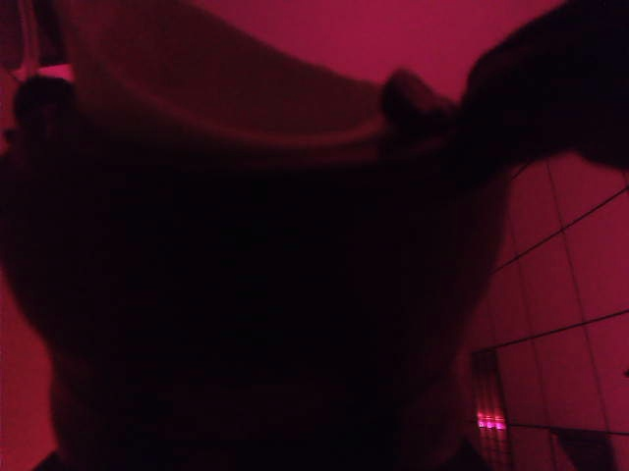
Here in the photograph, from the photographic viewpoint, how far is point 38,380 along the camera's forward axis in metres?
0.504

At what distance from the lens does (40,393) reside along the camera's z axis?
50.7cm
